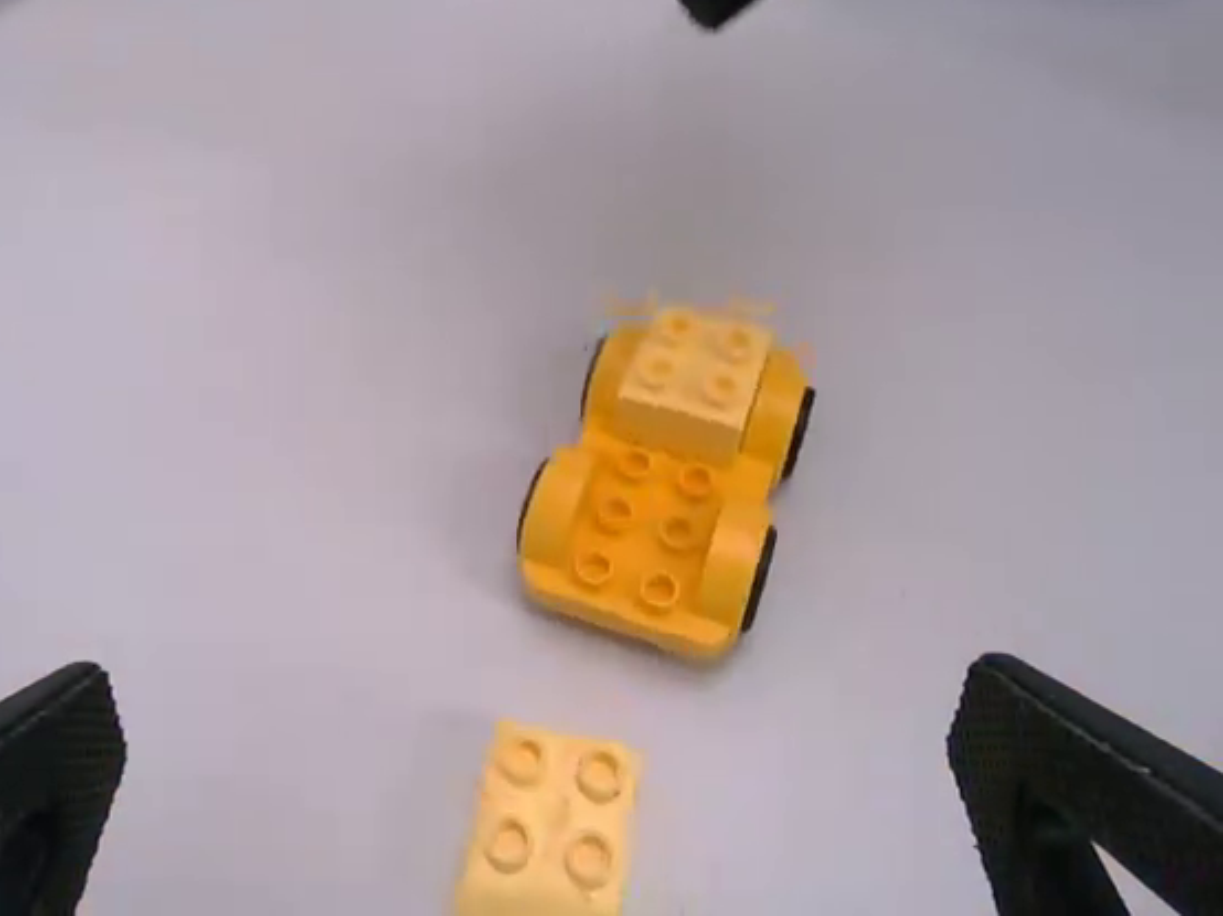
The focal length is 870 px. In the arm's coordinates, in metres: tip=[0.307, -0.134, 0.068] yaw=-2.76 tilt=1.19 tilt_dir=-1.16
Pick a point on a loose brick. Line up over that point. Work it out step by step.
Loose brick: at (548, 831)
Where the gripper would land: (584, 887)
Gap right in the picture: about -0.007 m
Gap up in the picture: about 0.010 m
Picture right, in the arm's axes = (cos(yaw), sin(yaw)) = (cos(-2.76), sin(-2.76)) = (-0.928, -0.372)
Picture up, in the arm's axes = (-sin(yaw), cos(yaw)) = (0.372, -0.928)
Move = gap right * picture right + gap up * picture up = -0.007 * (-0.928, -0.372) + 0.010 * (0.372, -0.928) = (0.010, -0.007) m
Goal = tip + move = (0.307, -0.134) + (0.010, -0.007) = (0.317, -0.141) m
Length of the move = sqrt(0.010^2 + (-0.007)^2) = 0.012 m
Already lined up (within 0.02 m)? 0.012 < 0.02, so yes
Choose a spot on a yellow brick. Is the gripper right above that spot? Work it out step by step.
Yellow brick: at (696, 382)
Where the gripper would land: (584, 887)
Gap right in the picture: about 0.033 m
Gap up in the picture: about 0.106 m
Picture right, in the arm's axes = (cos(yaw), sin(yaw)) = (cos(-2.76), sin(-2.76)) = (-0.928, -0.372)
Picture up, in the arm's axes = (-sin(yaw), cos(yaw)) = (0.372, -0.928)
Move = gap right * picture right + gap up * picture up = 0.033 * (-0.928, -0.372) + 0.106 * (0.372, -0.928) = (0.009, -0.111) m
Goal = tip + move = (0.307, -0.134) + (0.009, -0.111) = (0.316, -0.245) m
Length of the move = sqrt(0.009^2 + (-0.111)^2) = 0.111 m
Lined up (within 0.02 m)? 0.111 >= 0.02, so no
